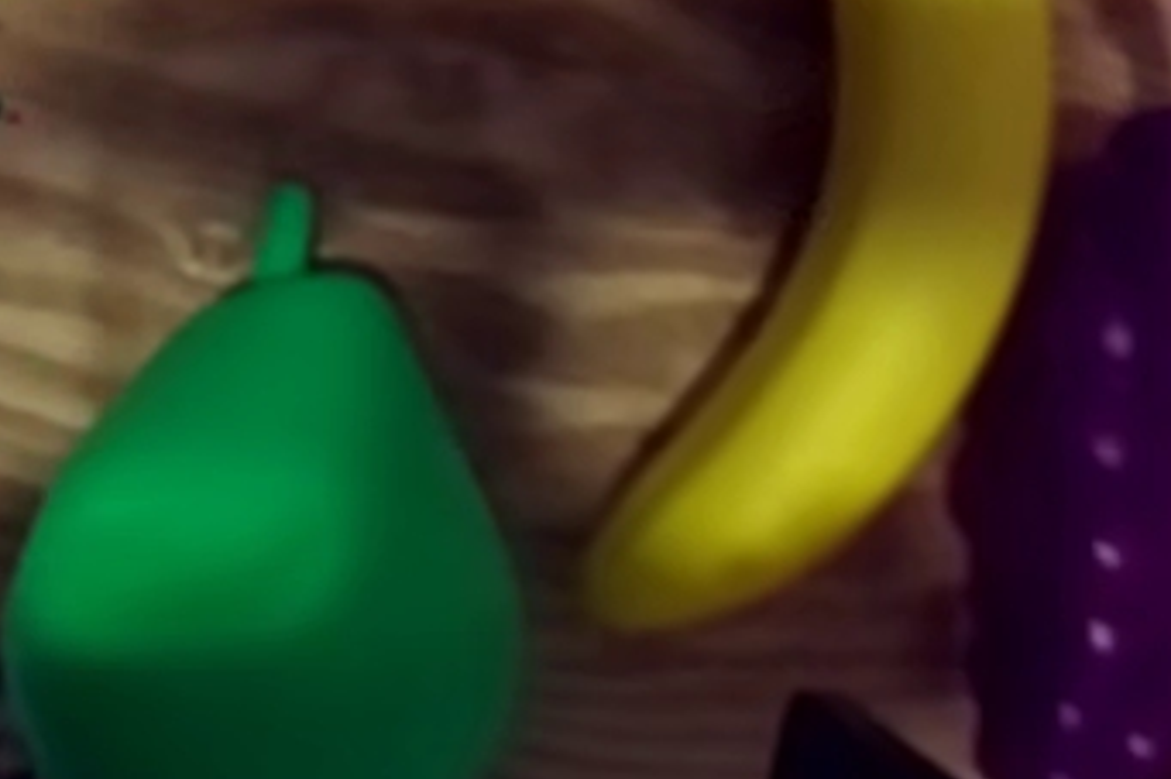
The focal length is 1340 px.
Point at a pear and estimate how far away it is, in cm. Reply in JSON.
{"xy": [262, 615], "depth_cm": 13.8}
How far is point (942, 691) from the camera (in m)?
0.197
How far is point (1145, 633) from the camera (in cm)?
16.1
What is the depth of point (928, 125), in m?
0.160
